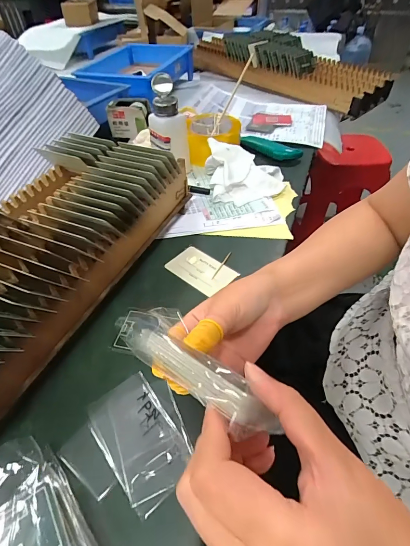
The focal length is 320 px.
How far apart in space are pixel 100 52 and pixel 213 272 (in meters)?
1.19

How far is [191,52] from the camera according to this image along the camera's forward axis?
858mm

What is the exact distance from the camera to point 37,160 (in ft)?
1.55

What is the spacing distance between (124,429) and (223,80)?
0.92 m

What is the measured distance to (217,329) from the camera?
24.2 centimetres

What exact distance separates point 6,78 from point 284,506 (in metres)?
0.61

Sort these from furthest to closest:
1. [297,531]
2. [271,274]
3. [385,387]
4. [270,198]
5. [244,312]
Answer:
[270,198], [385,387], [271,274], [244,312], [297,531]

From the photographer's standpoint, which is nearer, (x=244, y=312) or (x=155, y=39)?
(x=244, y=312)

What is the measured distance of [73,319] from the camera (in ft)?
1.06

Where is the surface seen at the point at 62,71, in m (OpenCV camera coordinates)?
(-0.474, -0.670, 1.046)

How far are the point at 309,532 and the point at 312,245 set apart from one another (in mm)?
275

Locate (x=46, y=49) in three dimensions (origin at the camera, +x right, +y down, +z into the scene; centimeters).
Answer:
(-48.2, -67.9, 95.6)

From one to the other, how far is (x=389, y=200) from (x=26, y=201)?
44.3cm

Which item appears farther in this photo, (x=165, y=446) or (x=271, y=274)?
(x=271, y=274)

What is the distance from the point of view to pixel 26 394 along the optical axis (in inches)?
11.56

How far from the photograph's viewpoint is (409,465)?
0.31 metres

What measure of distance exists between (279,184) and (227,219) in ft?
0.39

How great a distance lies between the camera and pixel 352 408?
0.37m

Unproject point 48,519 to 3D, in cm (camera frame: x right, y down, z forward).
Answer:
(-10.7, 16.9, 21.7)

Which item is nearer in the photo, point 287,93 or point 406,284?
point 406,284

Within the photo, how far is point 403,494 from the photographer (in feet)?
1.07

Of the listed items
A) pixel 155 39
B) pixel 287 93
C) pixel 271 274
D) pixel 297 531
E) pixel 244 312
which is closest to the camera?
pixel 297 531

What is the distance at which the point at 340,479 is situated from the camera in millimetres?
148
